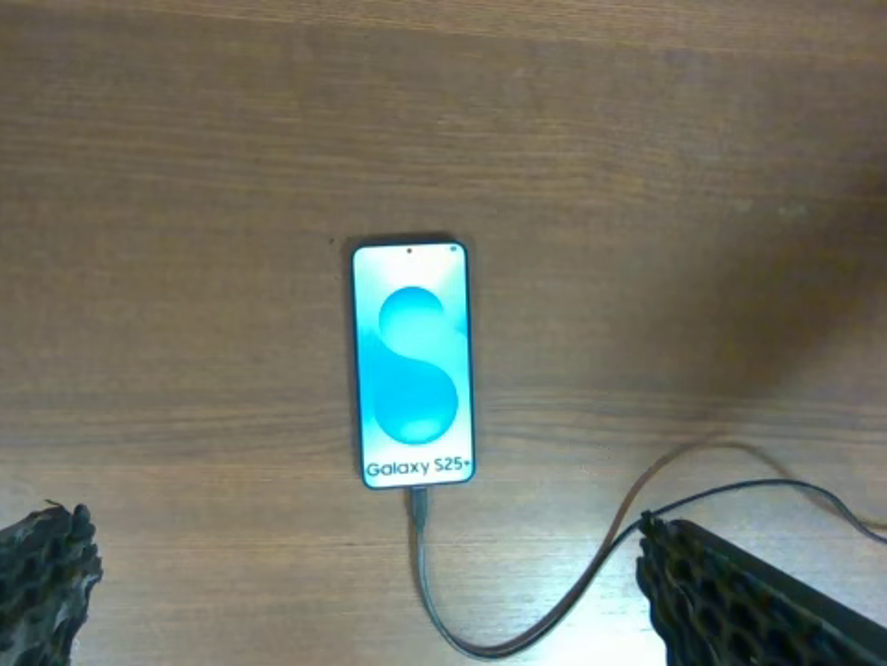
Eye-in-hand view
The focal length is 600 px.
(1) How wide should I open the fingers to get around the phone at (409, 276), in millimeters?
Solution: 73 millimeters wide.
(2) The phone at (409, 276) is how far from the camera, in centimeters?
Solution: 38.5 centimeters from the camera.
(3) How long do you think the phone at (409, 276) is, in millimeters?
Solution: Probably 158 millimeters.
